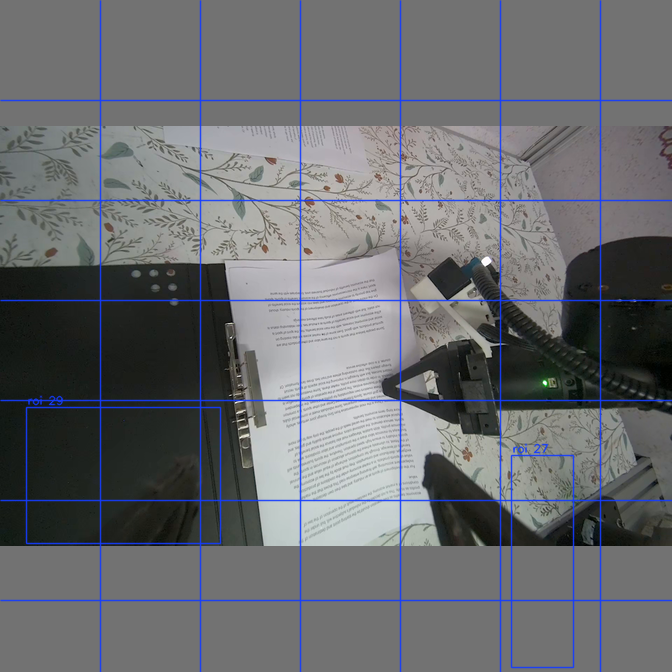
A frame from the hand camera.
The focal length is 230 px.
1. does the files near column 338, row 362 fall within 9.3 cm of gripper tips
no
